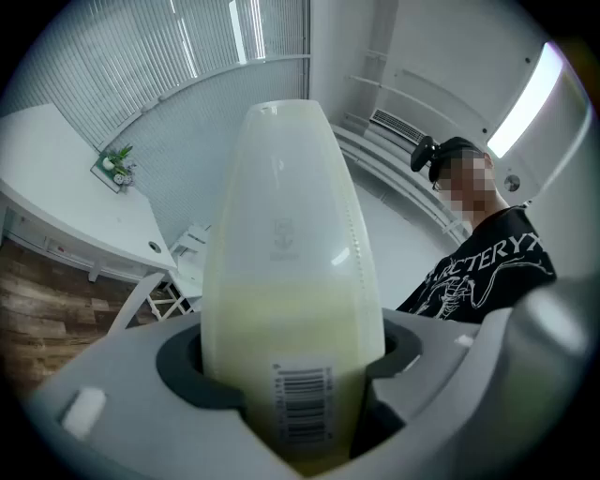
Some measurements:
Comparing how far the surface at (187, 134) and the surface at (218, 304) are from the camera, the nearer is the surface at (218, 304).
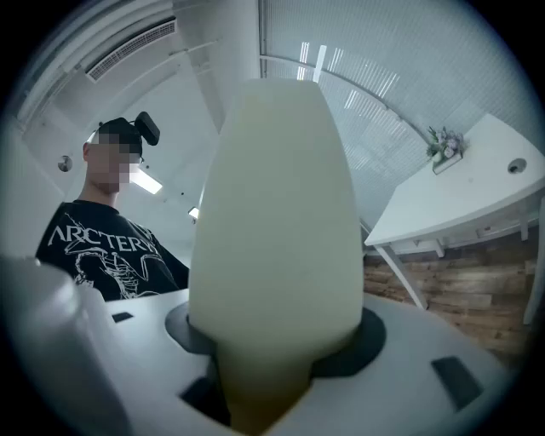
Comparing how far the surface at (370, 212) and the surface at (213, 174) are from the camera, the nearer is the surface at (213, 174).
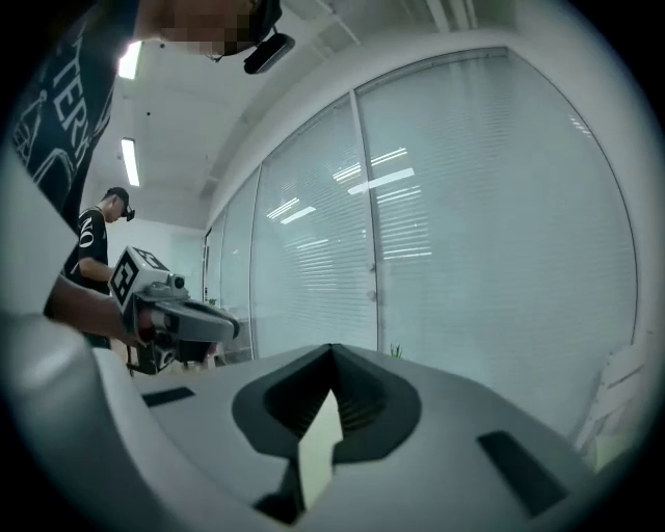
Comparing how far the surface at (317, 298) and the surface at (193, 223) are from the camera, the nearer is the surface at (317, 298).
